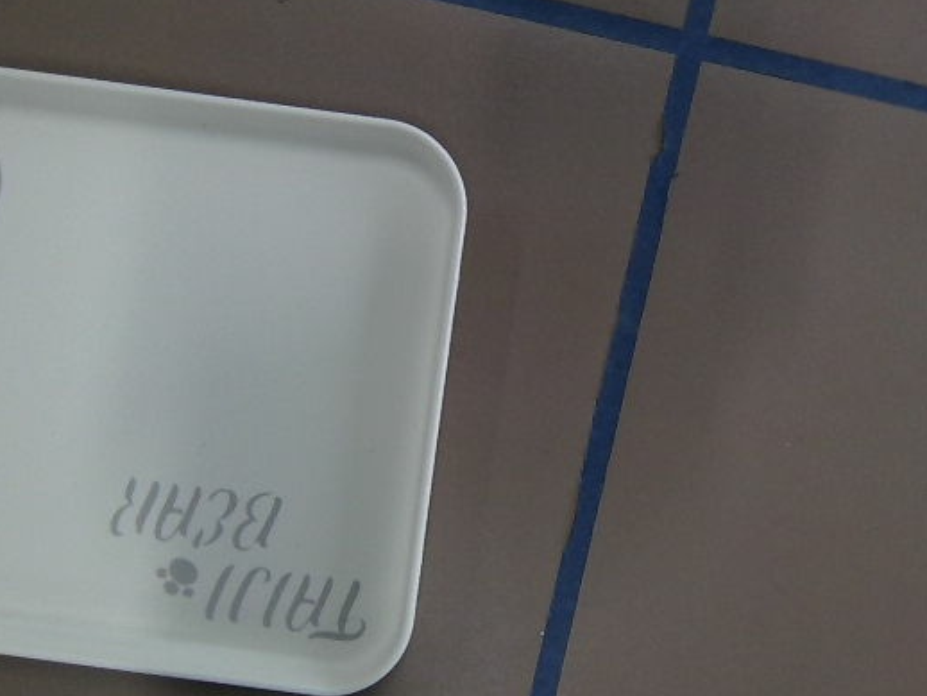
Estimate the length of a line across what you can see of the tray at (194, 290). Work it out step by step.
Actual size ~ 22.7 cm
Edge pixels: (131, 670), (205, 97)
Apparent size = sqrt((205 - 131)**2 + (670 - 97)**2) = 578 px
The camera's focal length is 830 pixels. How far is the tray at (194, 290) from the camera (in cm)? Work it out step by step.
Depth = focal length * actual size / apparent size = 830 * 22.7 / 578 = 32.6 cm
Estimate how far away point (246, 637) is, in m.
0.33
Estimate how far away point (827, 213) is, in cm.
33.0
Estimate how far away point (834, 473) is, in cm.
33.5
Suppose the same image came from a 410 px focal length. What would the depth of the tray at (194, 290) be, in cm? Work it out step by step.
Depth = focal length * actual size / apparent size = 410 * 22.7 / 578 = 16.1 cm
